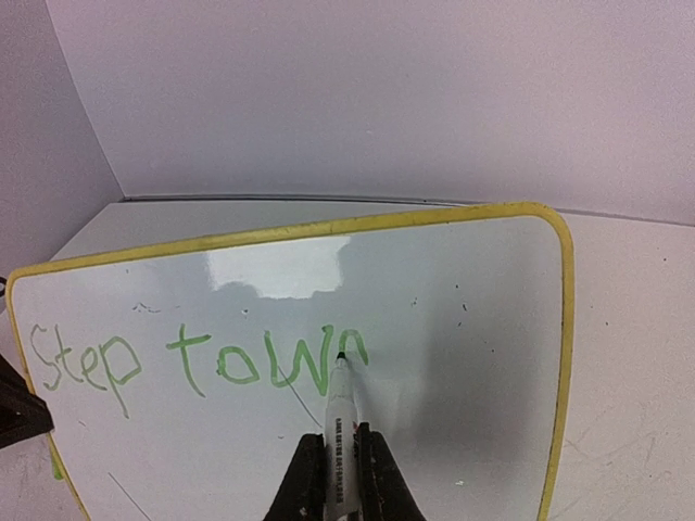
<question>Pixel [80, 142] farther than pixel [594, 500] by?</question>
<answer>about 474 mm</answer>
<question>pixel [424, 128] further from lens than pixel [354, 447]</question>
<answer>yep</answer>
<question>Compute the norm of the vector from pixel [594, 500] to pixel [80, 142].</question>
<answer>about 979 mm</answer>
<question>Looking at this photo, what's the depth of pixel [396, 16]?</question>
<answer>about 379 mm</answer>
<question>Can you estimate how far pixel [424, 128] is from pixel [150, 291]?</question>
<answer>about 420 mm</answer>
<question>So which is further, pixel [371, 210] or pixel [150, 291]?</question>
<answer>pixel [371, 210]</answer>
